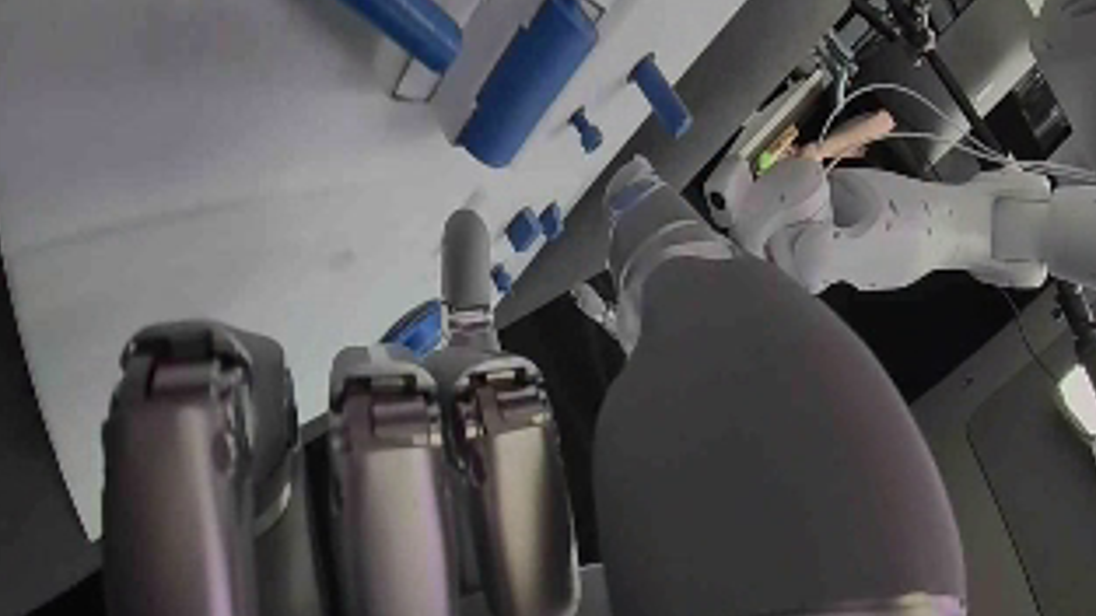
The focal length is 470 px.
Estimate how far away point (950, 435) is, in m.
2.084
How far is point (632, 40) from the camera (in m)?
0.243
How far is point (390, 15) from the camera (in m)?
0.108
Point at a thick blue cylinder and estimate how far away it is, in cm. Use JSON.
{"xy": [540, 64], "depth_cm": 16.0}
